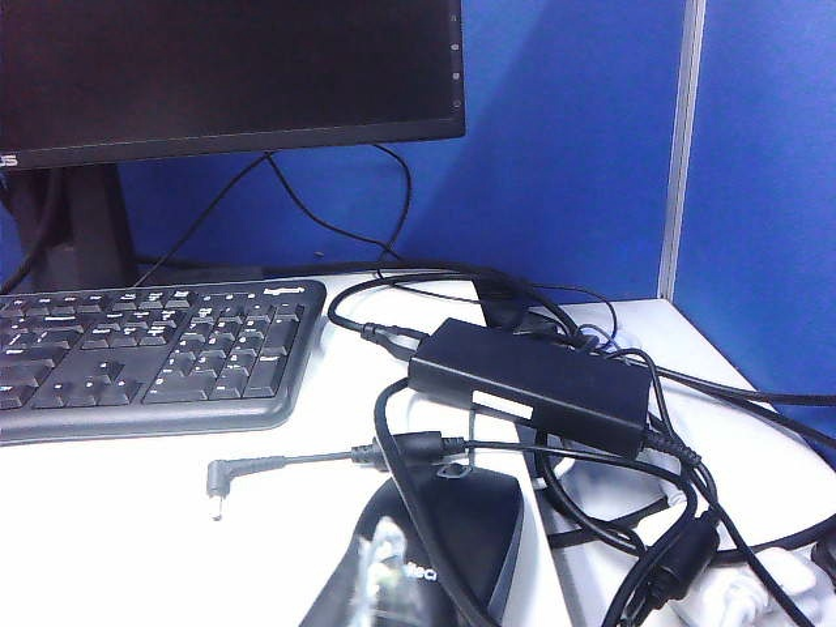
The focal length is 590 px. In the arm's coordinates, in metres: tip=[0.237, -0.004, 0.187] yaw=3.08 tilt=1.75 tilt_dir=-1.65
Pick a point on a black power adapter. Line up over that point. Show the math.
Black power adapter: pixel (528, 379)
Spot straight below the gripper: below the picture
Gap right in the picture ≈ 0.054 m
Gap up in the picture ≈ 0.215 m
Picture right, in the arm's axes = (cos(yaw), sin(yaw)) = (cos(3.08), sin(3.08)) = (-0.998, 0.062)
Picture up, in the arm's axes = (-sin(yaw), cos(yaw)) = (-0.062, -0.998)
Move = gap right * picture right + gap up * picture up = 0.054 * (-0.998, 0.062) + 0.215 * (-0.062, -0.998) = (-0.067, -0.211) m
Target = tip + move = (0.237, -0.004) + (-0.067, -0.211) = (0.170, -0.215) m
Distance to move = sqrt((-0.067)^2 + (-0.211)^2) = 0.221 m
Already lined up (within 0.02 m)? 0.221 >= 0.02, so no
